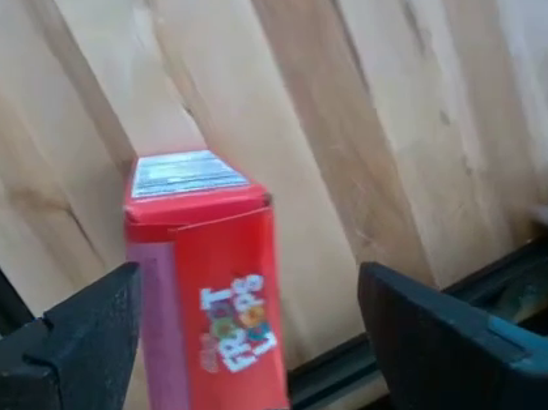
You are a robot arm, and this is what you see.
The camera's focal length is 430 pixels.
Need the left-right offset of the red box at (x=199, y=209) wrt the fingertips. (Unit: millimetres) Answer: left: 15 mm
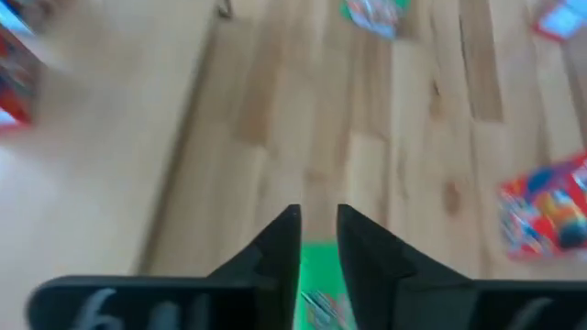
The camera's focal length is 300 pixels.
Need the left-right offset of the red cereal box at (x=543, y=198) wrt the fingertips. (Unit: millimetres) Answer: right: 200 mm
